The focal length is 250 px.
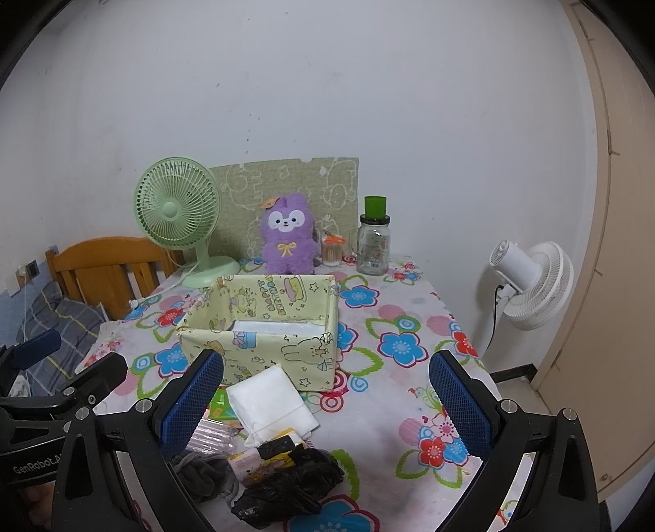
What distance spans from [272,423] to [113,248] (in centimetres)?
90.2

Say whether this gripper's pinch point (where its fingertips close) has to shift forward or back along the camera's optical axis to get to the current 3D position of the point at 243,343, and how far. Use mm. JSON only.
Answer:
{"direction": "forward", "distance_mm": 135}

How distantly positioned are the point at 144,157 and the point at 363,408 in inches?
35.22

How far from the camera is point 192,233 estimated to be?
496 millimetres

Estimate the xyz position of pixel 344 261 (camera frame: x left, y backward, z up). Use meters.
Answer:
(-0.052, -0.694, 0.052)

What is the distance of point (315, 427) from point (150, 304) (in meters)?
0.504

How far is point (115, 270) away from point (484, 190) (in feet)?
4.376

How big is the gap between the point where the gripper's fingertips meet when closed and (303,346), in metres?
0.141

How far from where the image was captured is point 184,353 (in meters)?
0.283

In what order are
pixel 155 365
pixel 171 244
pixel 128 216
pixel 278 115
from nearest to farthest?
pixel 155 365
pixel 171 244
pixel 278 115
pixel 128 216

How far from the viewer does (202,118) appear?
1.810 ft

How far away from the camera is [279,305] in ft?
1.354

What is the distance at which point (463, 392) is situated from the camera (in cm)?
7.4

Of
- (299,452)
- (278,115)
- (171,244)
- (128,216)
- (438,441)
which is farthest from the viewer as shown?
(128,216)

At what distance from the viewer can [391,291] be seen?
540 mm

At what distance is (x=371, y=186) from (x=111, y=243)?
920 mm

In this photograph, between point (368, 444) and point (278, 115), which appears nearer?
point (368, 444)

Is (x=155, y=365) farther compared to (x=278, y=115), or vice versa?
(x=278, y=115)

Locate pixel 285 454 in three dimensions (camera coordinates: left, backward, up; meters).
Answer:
(0.036, -0.185, -0.156)

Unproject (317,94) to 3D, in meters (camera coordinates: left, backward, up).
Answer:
(0.023, -0.537, 0.495)

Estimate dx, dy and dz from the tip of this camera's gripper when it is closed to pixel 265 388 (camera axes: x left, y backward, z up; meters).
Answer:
(0.066, -0.119, -0.079)

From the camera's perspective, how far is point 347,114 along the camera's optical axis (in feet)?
1.850

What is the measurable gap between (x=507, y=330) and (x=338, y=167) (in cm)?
96.6

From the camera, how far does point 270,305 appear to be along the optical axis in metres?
0.413

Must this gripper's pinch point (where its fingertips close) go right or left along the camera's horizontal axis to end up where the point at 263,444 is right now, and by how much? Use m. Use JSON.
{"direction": "left", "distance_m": 0.058}

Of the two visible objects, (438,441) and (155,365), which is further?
(155,365)

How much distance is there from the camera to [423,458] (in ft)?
0.680
